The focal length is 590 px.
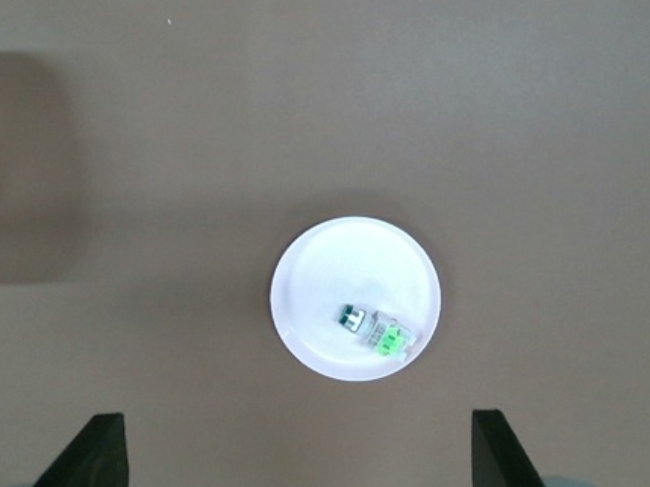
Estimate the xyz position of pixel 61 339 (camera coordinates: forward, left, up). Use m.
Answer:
(0.693, 0.306, -0.110)

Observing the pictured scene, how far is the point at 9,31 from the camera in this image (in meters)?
0.621

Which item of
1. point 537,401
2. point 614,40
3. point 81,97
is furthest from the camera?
point 537,401

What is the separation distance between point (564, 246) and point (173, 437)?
0.500 meters

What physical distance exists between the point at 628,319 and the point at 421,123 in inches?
12.44

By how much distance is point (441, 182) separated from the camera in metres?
0.627

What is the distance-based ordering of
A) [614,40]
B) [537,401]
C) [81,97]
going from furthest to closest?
[537,401] → [81,97] → [614,40]

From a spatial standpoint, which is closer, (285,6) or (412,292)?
(285,6)

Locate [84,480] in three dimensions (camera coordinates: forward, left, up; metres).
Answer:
(0.129, 0.051, -0.050)

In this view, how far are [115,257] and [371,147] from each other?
12.29 inches

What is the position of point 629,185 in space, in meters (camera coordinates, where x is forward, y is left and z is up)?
(0.614, -0.326, 0.062)

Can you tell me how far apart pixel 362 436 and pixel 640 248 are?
376mm

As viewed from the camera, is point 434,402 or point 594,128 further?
point 434,402

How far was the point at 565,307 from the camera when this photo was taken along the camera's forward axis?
0.647 m

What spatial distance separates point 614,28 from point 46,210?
64.3 centimetres

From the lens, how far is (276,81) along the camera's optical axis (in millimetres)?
615

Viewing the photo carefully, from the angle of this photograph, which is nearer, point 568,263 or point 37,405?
point 568,263

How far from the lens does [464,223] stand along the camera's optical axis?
0.634m

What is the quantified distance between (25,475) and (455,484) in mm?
519

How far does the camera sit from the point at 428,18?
1.943ft

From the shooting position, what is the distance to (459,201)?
629 millimetres

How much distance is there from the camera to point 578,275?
63.8 cm

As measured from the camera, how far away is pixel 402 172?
627 mm
